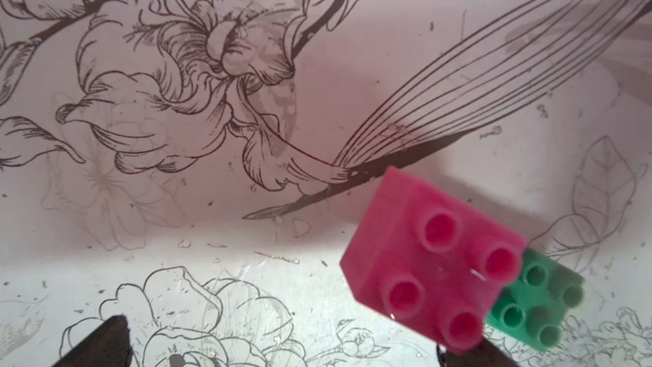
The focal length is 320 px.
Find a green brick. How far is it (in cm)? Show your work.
Location: (538, 305)
Edge pixels: (517, 339), (559, 264)
Span in the image = √((559 - 517)² + (339 - 264)²) = 86 px
Real span ≈ 2.9 cm
Depth = focal length × real span / span in the image = 320 × 2.9 / 86 = 10.8 cm
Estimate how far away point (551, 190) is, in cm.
13.6
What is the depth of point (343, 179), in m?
0.131
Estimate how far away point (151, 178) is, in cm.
12.8
